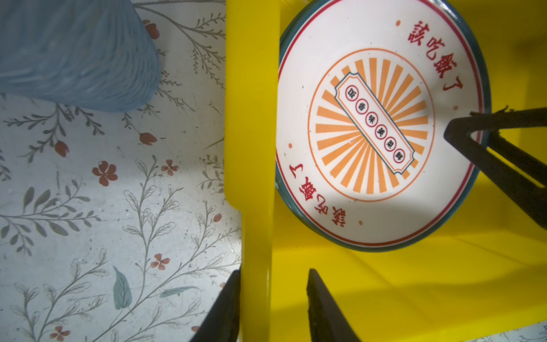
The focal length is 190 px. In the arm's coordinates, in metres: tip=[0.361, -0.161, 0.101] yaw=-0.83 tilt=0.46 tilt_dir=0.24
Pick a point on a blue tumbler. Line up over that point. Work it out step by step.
Blue tumbler: at (78, 52)
Spot straight below the gripper: (272, 282)
Offset right in the picture: about -0.073 m
Offset up in the picture: about 0.092 m
Picture right, in the arm's axes = (cos(yaw), sin(yaw)) = (cos(-0.83), sin(-0.83)) = (0.675, -0.738)
Picture up, in the arm's axes = (-sin(yaw), cos(yaw)) = (0.738, 0.675)
Move = offset right * picture right + offset up * picture up = -0.073 * (0.675, -0.738) + 0.092 * (0.738, 0.675) = (0.019, 0.116) m
Goal = tip + move = (0.361, -0.161) + (0.019, 0.116) = (0.380, -0.045) m
Length of the move = sqrt(0.019^2 + 0.116^2) = 0.118 m
Lined up before moving (within 0.02 m)? 0.118 >= 0.02, so no
